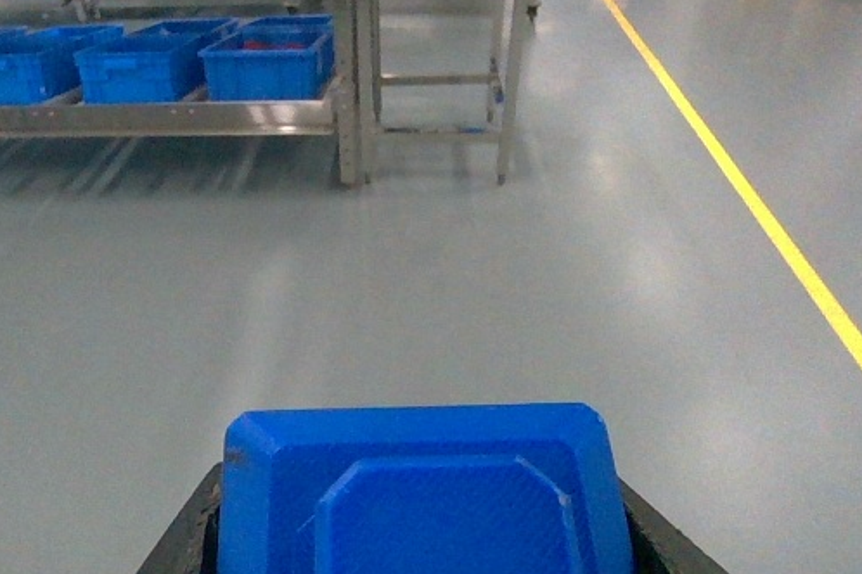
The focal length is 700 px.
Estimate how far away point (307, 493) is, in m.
0.074
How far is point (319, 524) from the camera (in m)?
0.073
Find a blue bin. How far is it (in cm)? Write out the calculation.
Location: (284, 68)
Edge pixels: (205, 63), (326, 63)
Size in the image = 326 - 205 = 121 px
True size ~ 37.0 cm
Distance = focal length * true size / size in the image = 700 * 37.0 / 121 = 214.0 cm
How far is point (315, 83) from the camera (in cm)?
217.2
